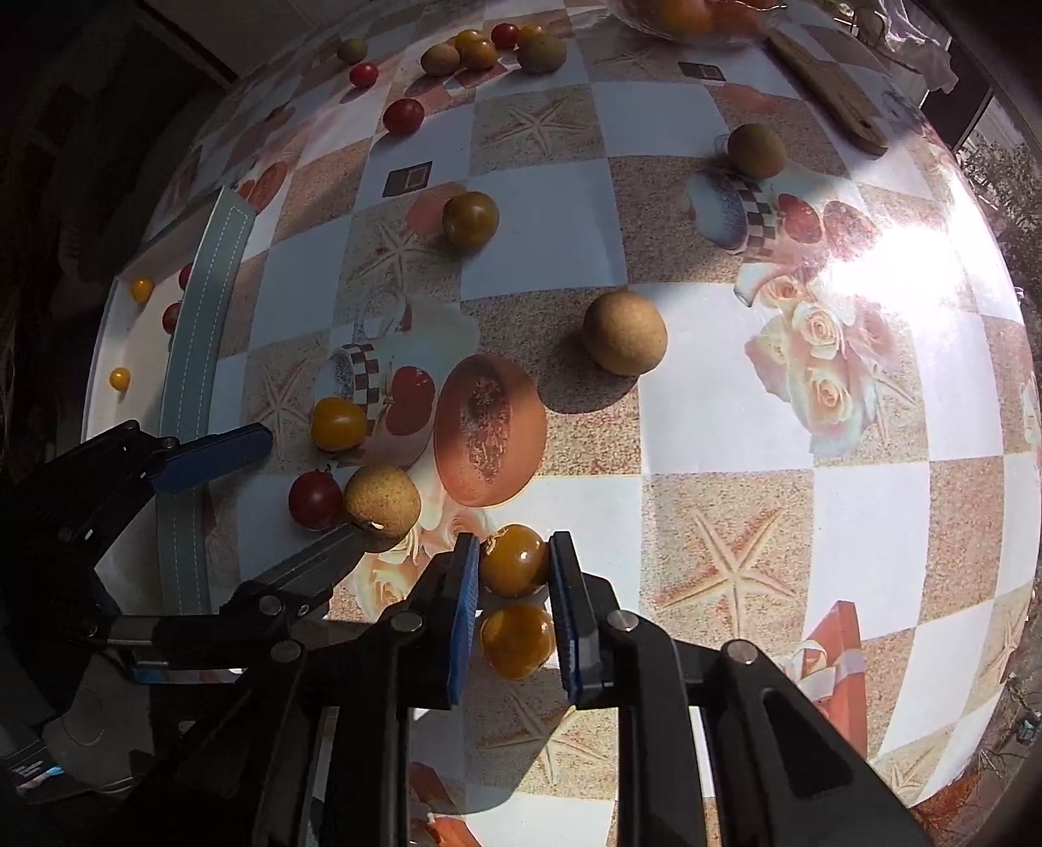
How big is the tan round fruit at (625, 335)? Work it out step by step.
Real size ~ 2.6 cm
Endpoints: (604, 293), (644, 373)
Size in the image = sqrt((644 - 604)**2 + (373 - 293)**2) = 89 px
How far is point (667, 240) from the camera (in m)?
0.127
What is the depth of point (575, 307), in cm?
13.4
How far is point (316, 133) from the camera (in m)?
0.193
